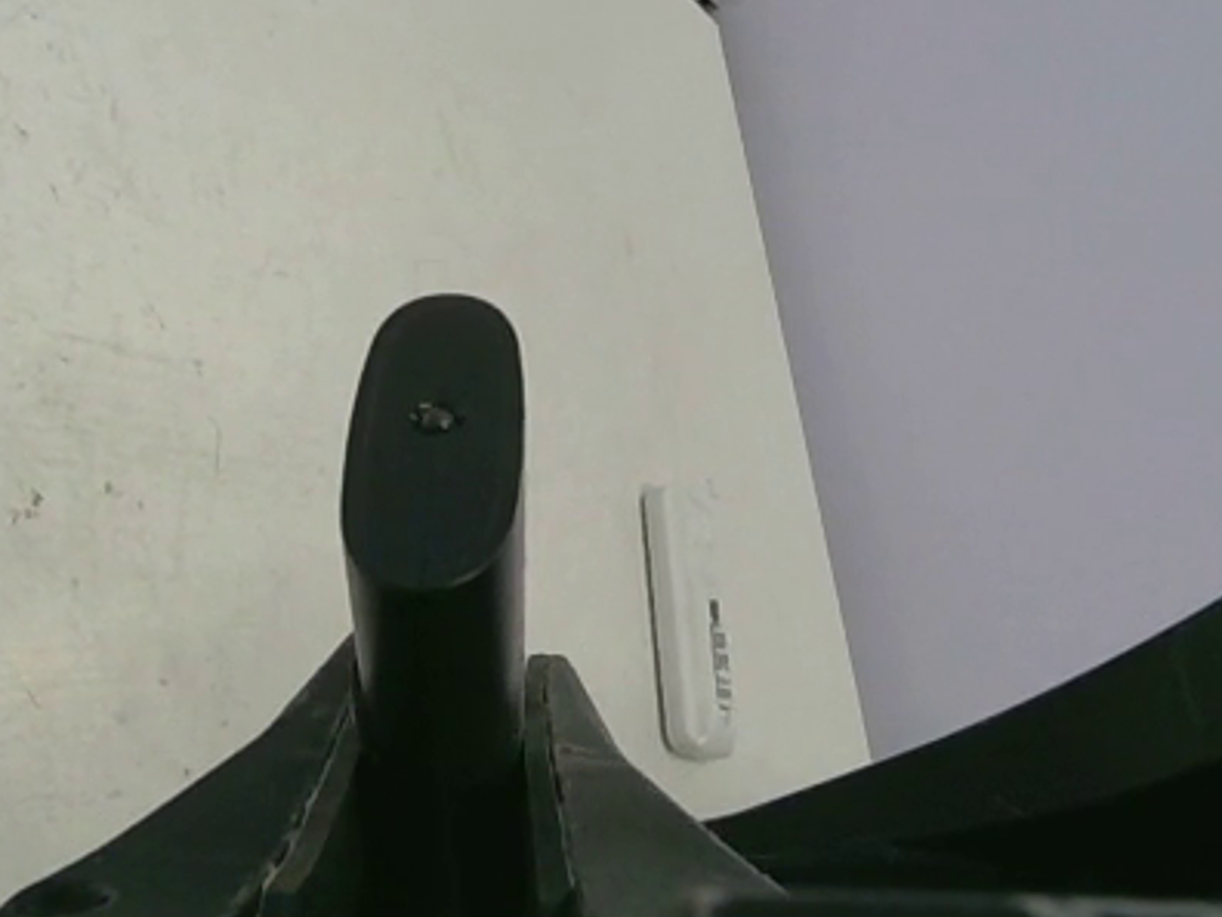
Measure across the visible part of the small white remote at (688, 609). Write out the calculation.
Physical size ≈ 13.5 cm
Endpoints: (675, 486), (704, 759)
Size in pixels = sqrt((704 - 675)^2 + (759 - 486)^2) = 275 px
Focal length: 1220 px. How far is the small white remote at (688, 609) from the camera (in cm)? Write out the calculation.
Distance from the camera = focal length * physical size / size in pixels = 1220 * 13.5 / 275 = 59.9 cm
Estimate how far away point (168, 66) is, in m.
0.390
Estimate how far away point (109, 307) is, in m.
0.345
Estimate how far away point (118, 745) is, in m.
0.312
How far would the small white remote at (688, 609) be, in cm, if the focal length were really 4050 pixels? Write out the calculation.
Distance from the camera = focal length * physical size / size in pixels = 4050 * 13.5 / 275 = 198.8 cm
